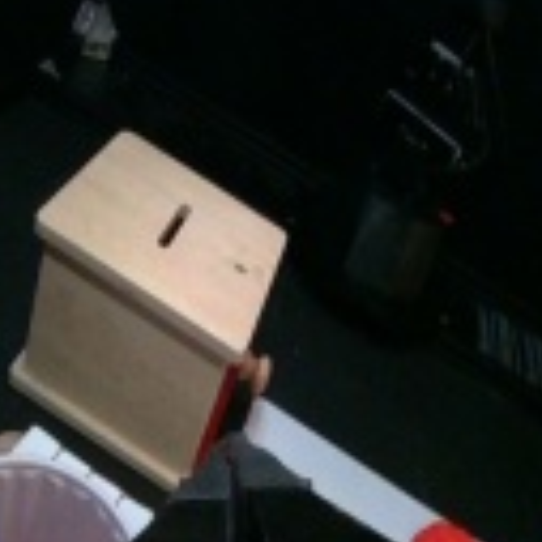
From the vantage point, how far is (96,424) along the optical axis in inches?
18.47

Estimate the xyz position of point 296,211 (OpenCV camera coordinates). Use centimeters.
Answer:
(3.2, -5.8, 91.3)

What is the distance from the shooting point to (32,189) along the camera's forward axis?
650 millimetres

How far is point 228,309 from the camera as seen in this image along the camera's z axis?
443 millimetres

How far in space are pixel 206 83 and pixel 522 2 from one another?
1.399ft

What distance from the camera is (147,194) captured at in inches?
19.49

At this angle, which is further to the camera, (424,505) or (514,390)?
(514,390)

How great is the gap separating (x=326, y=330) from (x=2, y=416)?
1.206ft

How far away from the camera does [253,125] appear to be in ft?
3.33

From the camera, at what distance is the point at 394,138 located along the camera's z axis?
2.604 ft

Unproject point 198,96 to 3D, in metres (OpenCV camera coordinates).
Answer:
(-0.108, -0.192, 1.005)

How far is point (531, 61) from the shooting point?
927 mm

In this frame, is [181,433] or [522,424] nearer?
[181,433]

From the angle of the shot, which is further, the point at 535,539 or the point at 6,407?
the point at 535,539

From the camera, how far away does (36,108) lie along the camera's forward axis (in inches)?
29.76

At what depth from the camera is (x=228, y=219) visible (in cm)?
52.7

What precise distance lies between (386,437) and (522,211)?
453mm

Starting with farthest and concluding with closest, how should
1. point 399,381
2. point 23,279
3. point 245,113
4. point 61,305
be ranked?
point 245,113 → point 399,381 → point 23,279 → point 61,305

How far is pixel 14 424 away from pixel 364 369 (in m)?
0.38

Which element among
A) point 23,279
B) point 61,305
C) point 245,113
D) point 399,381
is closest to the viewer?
point 61,305

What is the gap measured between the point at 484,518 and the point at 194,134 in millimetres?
534

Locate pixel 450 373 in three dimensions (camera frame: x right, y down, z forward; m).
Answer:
(0.202, 0.089, 0.779)

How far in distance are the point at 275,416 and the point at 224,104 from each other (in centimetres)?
51.3
